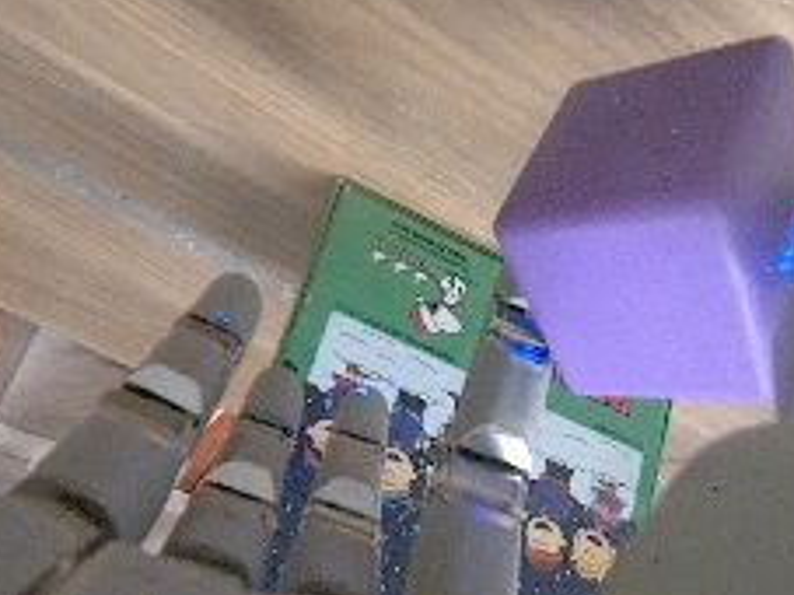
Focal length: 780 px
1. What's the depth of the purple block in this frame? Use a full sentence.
The purple block has a depth from the camera of 11.3 centimeters.
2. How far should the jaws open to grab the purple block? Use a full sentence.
Side to side, the width of the purple block is about 4.4 centimeters.
